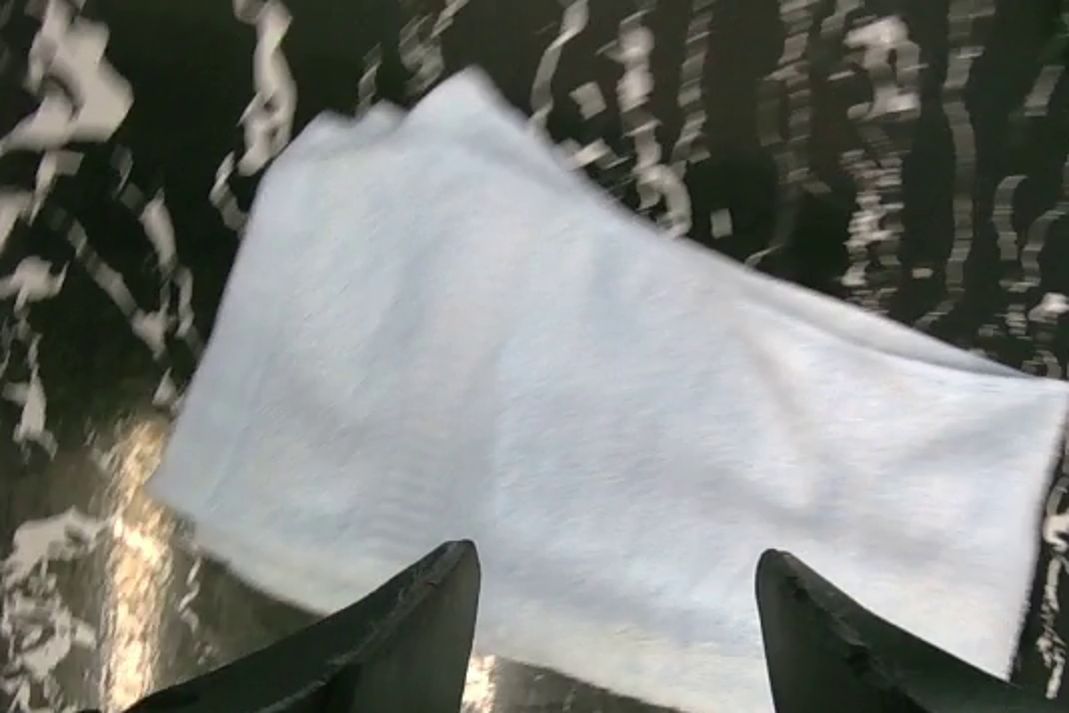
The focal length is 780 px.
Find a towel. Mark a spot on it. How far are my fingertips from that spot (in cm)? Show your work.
Where the fingertips would meet: pixel (617, 573), depth ≈ 14.9 cm
Towel: pixel (461, 349), depth ≈ 27.5 cm
Forward = object depth − fingertip depth = 27.5 − 14.9 = 12.6 cm
Right of the fingertips ≈ -5.7 cm
Down from the fingertips ≈ -6.2 cm
Total distance = √(forward² + right² + down²) = √(12.6² + (-5.7)² + (-6.2)²) = 15.2 cm
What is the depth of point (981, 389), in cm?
35.5
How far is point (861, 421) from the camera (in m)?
0.333
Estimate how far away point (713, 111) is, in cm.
31.6
